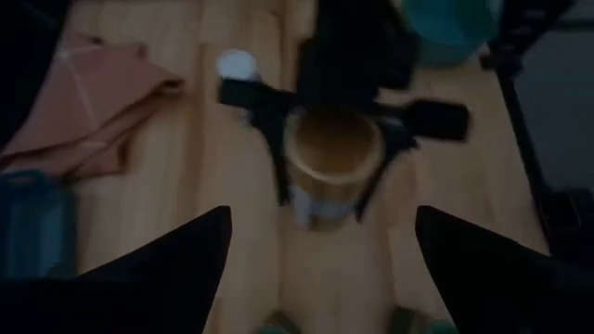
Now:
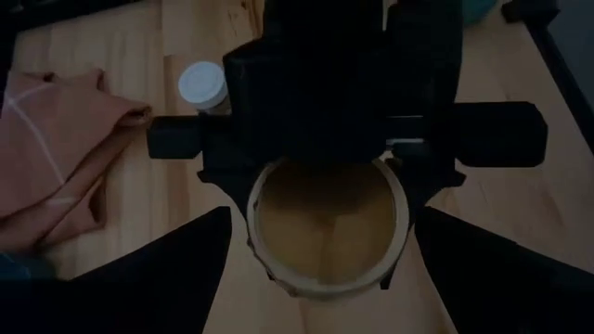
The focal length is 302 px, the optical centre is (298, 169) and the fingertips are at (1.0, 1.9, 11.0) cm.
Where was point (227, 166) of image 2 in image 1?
[270, 115]
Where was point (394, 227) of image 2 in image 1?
[370, 150]
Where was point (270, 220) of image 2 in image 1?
[300, 142]
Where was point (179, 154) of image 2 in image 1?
[244, 103]
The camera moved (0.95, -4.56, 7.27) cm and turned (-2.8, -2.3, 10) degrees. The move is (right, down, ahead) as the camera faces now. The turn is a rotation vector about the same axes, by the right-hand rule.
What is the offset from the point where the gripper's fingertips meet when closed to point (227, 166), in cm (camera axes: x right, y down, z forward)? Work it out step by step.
Same point in image 1: (270, 115)
Lens distortion: small
Corrected for the turn = (270, 115) rotated by (2.8, 2.3, -10) degrees = (272, 105)
Shift in y = 105 - 166 = -61 px
Pixels from centre = 105 - 169 = -64 px
Depth = (focal length * move down - pixels from centre * move ahead) / shift = (302 * (-4.56) - (-64) * 7.27) / (-61) = (-1377.12 - (-465.28)) / (-61) = -911.84 / (-61) = 14.9 cm
Right of the camera = (x - centre x) * depth / focal length = (227 - 298) * 14.9 / 302 = -3.5 cm
Down from the camera = (y - centre y) * depth / focal length = (166 - 169) * 14.9 / 302 = -0.1 cm
Offset = (right, down, depth) - fingertips = (-3.5, -0.1, 14.9) - (1.0, 1.9, 11.0) = (-4.5, -2.0, 3.9) cm
Between the fingers? no
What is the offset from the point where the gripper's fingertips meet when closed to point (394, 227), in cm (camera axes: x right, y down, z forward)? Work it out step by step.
Same point in image 1: (370, 150)
Lens distortion: small
Corrected for the turn = (370, 150) rotated by (2.8, 2.3, -10) degrees = (378, 121)
Shift in y = 121 - 227 = -106 px
Pixels from centre = 121 - 169 = -48 px
Depth = (focal length * move down - pixels from centre * move ahead) / shift = (302 * (-4.56) - (-48) * 7.27) / (-106) = (-1377.12 - (-348.96)) / (-106) = -1028.16 / (-106) = 9.7 cm
Right of the camera = (x - centre x) * depth / focal length = (394 - 298) * 9.7 / 302 = 3.1 cm
Down from the camera = (y - centre y) * depth / focal length = (227 - 169) * 9.7 / 302 = 1.9 cm
Offset = (right, down, depth) - fingertips = (3.1, 1.9, 9.7) - (1.0, 1.9, 11.0) = (2.1, 0.0, -1.3) cm
Between the fingers? maybe
